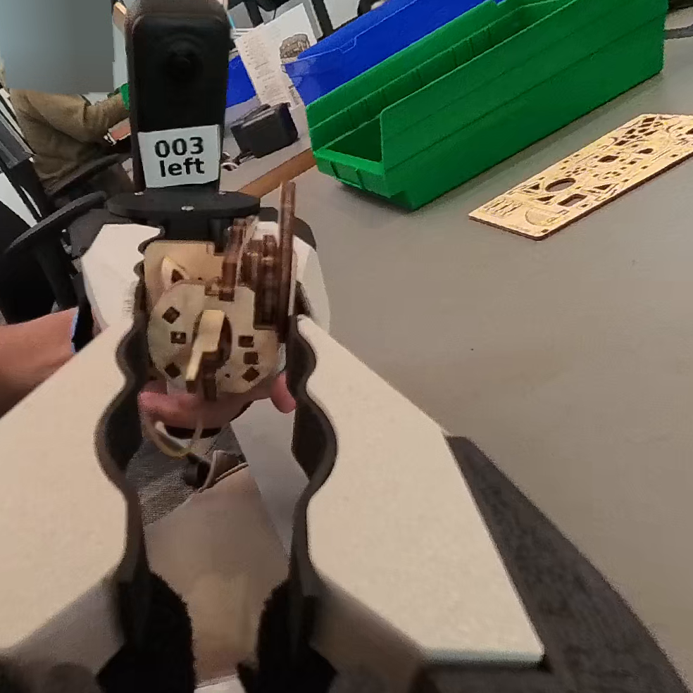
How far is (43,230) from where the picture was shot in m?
1.034

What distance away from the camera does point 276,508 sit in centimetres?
31.7

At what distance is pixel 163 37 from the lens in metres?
0.234

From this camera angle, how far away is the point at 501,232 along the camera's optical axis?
1.604ft

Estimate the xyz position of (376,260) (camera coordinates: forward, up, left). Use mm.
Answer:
(531, 76, -18)

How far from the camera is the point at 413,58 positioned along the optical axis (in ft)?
2.380

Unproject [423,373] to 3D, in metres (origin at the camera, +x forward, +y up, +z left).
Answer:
(0.376, -0.018, -0.042)

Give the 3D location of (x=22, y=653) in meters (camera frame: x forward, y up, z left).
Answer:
(0.054, -0.034, 0.036)

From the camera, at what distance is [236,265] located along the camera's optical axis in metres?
0.134

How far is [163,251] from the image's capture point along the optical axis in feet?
0.476

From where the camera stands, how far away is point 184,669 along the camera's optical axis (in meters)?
0.247

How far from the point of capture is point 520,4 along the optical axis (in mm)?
747
